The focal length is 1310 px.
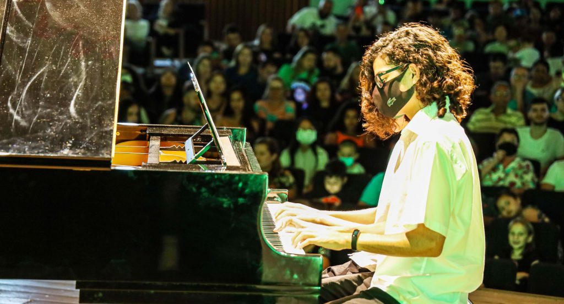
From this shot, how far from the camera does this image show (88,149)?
405cm

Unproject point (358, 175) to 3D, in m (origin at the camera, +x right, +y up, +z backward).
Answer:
(0.65, -0.20, -11.07)

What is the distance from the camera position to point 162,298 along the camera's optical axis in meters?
4.16

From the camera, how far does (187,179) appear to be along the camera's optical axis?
160 inches

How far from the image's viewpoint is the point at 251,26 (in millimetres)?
21812

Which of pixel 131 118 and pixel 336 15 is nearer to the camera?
pixel 131 118

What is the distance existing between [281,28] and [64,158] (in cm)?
1777

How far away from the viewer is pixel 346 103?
1284 centimetres

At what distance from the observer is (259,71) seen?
15.2 m

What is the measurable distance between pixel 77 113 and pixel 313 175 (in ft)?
25.7

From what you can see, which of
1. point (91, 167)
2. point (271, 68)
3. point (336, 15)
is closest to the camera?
point (91, 167)

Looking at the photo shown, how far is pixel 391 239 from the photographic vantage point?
4.12 meters

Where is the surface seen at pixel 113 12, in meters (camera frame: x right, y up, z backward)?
(-0.60, 0.49, -4.65)

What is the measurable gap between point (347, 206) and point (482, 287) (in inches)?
76.9

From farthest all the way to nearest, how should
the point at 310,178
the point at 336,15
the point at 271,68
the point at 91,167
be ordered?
the point at 336,15 → the point at 271,68 → the point at 310,178 → the point at 91,167

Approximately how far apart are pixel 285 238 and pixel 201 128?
1.01 metres

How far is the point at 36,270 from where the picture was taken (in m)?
4.08

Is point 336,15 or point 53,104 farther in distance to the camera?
point 336,15

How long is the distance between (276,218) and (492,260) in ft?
13.2

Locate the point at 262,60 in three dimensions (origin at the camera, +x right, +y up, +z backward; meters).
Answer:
(-0.24, 1.10, -15.84)

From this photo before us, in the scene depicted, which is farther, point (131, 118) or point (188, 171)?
point (131, 118)

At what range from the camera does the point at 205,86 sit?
13.8 metres

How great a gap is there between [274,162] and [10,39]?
6808 mm
